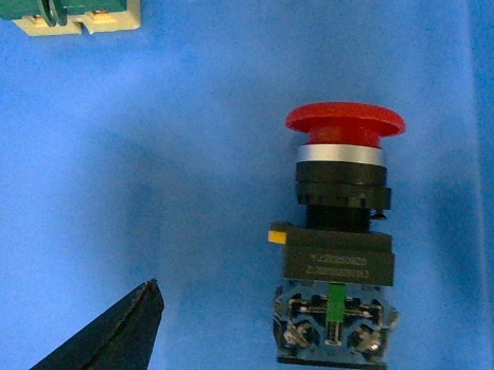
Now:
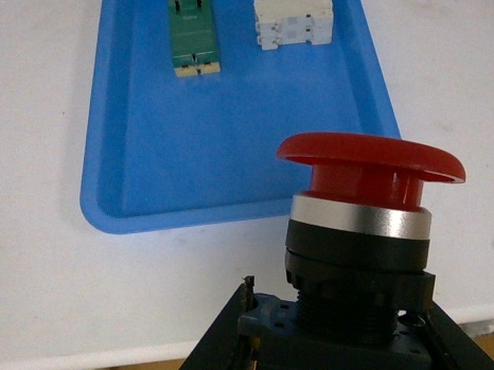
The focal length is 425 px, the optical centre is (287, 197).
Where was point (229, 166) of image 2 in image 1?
hidden
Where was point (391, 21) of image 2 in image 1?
out of view
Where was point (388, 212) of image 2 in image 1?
moved
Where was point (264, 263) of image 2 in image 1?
out of view
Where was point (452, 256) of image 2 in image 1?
out of view
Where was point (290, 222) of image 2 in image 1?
on the gripper
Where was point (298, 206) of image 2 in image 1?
moved
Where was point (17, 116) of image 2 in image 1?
out of view
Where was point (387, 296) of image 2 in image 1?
on the gripper
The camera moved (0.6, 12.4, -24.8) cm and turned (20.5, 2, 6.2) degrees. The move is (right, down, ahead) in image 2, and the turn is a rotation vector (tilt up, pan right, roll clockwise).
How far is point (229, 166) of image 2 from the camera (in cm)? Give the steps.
Same point in image 1: hidden, so can't triangulate
Depth ≈ 37.5 cm
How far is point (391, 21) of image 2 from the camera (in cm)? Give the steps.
Same point in image 1: out of view, so can't triangulate
Depth ≈ 45.5 cm
